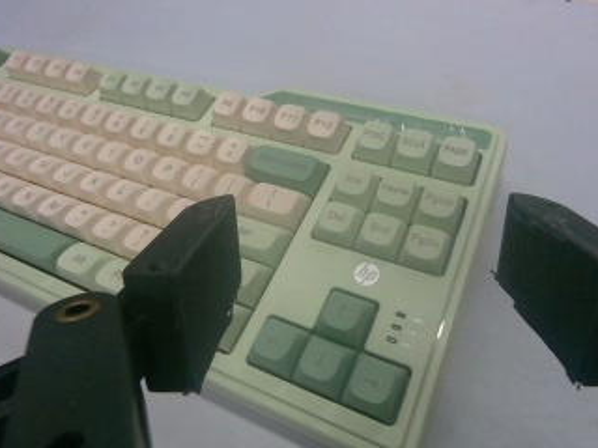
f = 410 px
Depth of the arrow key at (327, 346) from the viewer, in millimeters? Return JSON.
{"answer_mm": 142}
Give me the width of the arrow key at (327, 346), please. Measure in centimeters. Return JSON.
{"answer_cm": 1.7}
